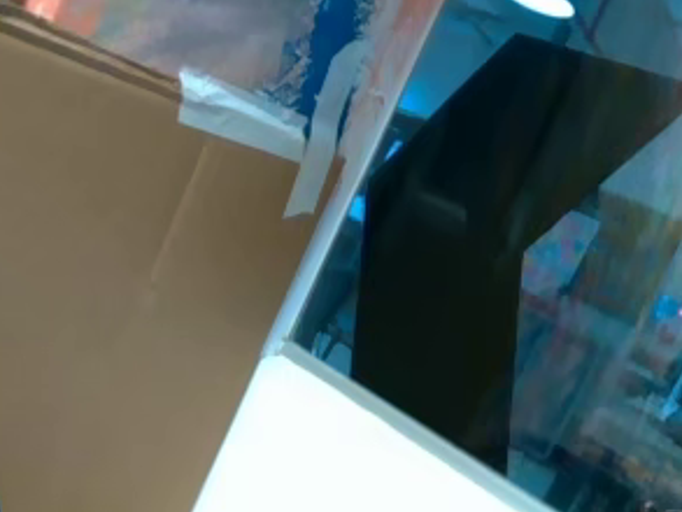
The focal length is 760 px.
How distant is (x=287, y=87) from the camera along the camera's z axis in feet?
2.347

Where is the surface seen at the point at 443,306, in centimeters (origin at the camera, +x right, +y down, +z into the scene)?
(10.8, 5.4, 81.6)

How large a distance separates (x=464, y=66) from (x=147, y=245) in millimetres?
405

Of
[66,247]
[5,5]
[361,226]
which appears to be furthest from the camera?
[361,226]

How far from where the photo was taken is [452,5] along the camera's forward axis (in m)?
0.849

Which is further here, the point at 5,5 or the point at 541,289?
the point at 541,289

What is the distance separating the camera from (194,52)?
60.9cm

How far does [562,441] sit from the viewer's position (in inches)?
29.10

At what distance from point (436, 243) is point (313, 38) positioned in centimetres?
25.7

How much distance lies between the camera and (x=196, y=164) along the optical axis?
65.8 centimetres

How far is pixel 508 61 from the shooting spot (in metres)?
0.810

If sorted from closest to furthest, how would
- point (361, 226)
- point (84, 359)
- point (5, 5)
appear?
point (5, 5) → point (84, 359) → point (361, 226)

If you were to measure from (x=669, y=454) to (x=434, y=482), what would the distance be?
0.225m

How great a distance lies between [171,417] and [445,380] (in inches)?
11.50

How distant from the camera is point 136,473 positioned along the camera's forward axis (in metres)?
0.776

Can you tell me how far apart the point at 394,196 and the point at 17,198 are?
44.0cm

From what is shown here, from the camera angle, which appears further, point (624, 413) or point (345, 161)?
point (345, 161)

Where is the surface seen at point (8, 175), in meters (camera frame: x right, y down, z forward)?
(-0.232, -0.056, 0.516)

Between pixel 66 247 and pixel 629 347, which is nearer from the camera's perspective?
pixel 66 247

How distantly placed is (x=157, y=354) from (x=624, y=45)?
0.546 meters

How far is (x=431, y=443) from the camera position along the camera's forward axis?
80.0 centimetres

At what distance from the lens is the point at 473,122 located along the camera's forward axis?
0.822 meters

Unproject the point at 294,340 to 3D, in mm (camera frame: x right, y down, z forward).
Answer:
(-56, 100, 892)
